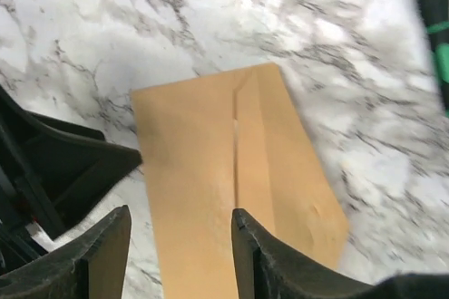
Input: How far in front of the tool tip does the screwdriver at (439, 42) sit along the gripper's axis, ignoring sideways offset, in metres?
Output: 0.095
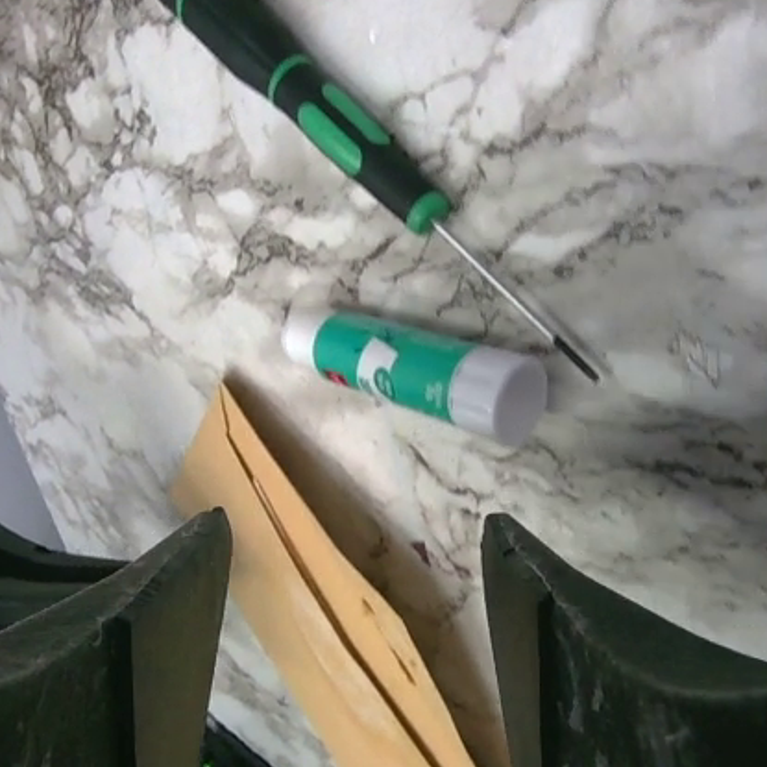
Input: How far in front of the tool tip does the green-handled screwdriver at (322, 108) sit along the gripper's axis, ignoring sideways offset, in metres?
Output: 0.079
